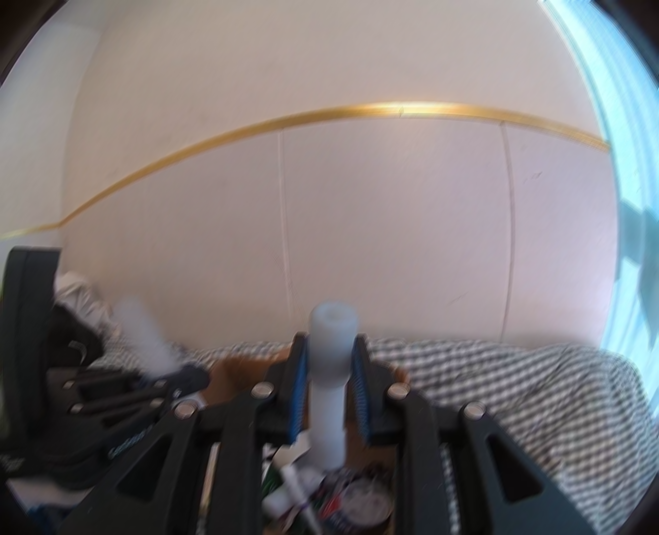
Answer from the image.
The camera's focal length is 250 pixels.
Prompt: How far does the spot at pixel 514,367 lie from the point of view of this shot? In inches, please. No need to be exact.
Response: 12

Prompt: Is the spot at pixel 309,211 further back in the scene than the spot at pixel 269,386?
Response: Yes

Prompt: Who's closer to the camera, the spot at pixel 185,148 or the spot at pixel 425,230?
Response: spot at pixel 425,230

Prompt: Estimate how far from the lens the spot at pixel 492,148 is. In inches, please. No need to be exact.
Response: 13

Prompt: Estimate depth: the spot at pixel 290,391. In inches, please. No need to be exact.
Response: 3

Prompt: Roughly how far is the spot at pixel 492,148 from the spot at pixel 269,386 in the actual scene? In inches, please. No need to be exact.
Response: 18

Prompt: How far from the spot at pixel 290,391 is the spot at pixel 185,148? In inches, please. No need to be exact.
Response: 22

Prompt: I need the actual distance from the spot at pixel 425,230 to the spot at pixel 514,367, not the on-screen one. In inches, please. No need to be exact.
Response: 11

